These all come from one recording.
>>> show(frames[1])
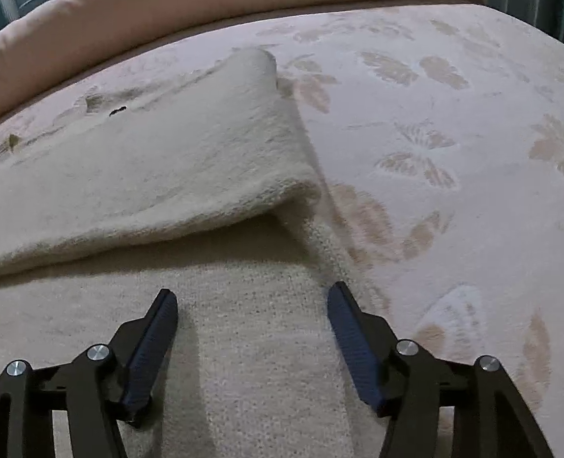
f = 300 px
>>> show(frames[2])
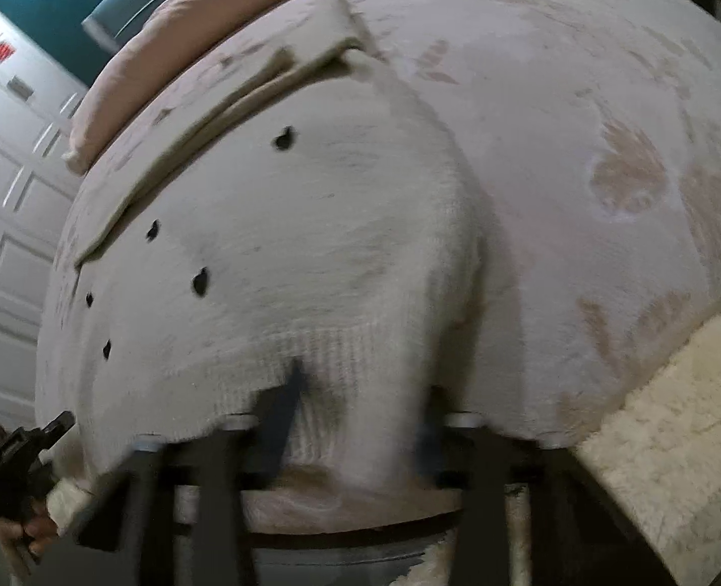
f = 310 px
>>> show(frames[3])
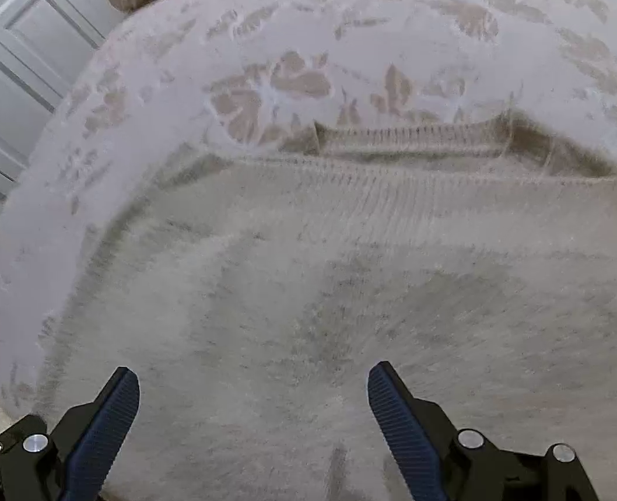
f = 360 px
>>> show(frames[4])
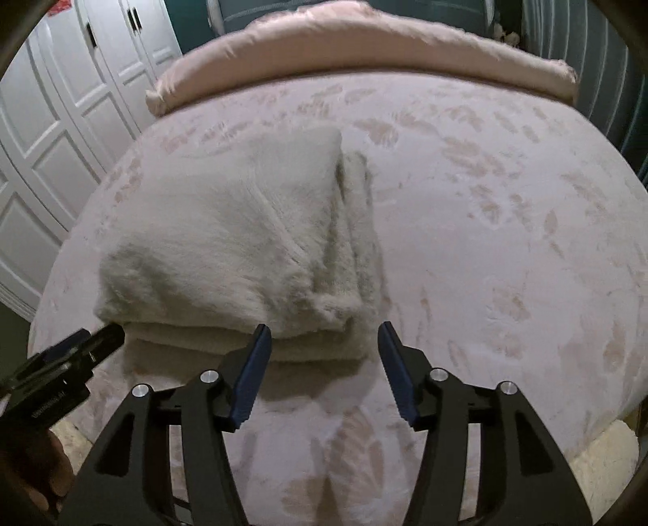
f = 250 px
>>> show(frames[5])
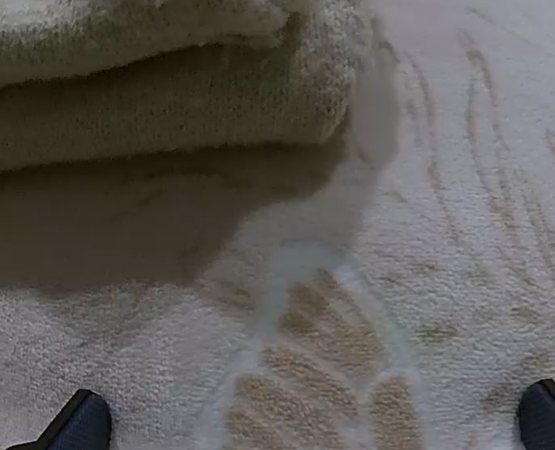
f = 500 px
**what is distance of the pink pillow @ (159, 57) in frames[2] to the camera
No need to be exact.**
I'd say 20 inches.

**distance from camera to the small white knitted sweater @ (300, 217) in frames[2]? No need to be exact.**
About 7 inches from the camera.

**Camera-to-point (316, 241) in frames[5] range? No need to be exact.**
Somewhere near 5 inches.

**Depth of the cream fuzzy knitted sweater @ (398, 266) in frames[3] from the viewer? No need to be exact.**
Roughly 8 inches.

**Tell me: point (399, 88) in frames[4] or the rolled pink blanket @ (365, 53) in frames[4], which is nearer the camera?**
Point (399, 88) in frames[4] is closer to the camera.

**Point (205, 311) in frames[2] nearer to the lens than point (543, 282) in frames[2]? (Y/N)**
N

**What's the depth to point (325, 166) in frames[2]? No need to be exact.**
About 7 inches from the camera.

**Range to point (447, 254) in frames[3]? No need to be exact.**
It's 8 inches away.

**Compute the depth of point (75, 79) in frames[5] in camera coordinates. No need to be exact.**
Looks like 5 inches.

